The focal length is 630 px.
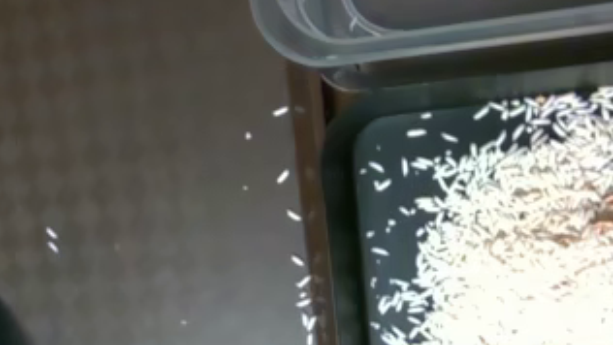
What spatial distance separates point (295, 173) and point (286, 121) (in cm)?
2.2

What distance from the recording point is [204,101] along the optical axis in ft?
0.887

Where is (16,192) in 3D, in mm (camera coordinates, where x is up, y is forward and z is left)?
(-9, 284, 139)

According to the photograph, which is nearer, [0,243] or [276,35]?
[276,35]

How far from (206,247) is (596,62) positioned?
0.166m

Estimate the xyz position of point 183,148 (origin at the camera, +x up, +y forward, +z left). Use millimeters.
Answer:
(11, 273, 55)

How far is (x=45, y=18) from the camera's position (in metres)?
0.275

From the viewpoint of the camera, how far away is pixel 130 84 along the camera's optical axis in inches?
10.75

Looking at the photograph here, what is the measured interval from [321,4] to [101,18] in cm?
9.7

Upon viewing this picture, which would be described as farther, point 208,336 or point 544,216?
point 208,336

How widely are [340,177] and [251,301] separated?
0.219 feet

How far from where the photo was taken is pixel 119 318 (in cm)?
28.3

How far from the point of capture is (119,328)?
283mm

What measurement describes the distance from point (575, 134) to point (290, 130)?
0.106m

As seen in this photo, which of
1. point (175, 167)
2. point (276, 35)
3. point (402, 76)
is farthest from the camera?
point (175, 167)

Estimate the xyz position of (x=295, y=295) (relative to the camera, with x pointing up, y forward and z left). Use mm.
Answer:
(-53, 272, 5)

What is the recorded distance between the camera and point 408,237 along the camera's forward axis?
0.871 ft

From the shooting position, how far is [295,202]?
0.882 ft

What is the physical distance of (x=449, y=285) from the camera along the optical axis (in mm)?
264

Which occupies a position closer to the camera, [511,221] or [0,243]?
[511,221]

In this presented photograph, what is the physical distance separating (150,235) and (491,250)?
143mm

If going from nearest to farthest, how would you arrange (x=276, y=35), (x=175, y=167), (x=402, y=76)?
(x=276, y=35) → (x=402, y=76) → (x=175, y=167)

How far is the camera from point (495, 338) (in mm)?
262
